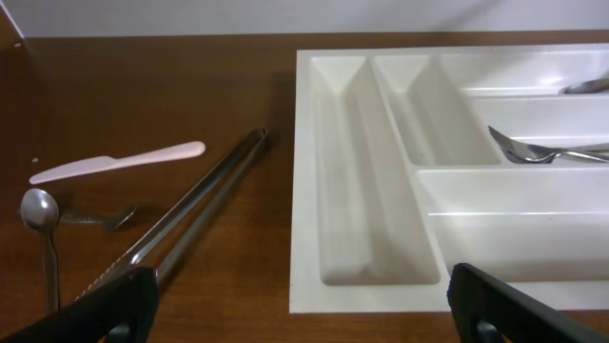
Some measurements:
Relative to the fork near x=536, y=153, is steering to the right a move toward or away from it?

Toward.

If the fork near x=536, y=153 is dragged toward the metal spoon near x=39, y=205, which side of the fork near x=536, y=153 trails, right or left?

Right.

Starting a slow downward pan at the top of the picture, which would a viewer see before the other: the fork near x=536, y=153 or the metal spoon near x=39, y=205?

The fork.

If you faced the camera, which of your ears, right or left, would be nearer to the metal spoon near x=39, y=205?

Right.

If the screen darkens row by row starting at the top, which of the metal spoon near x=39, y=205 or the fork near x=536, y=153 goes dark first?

The fork.

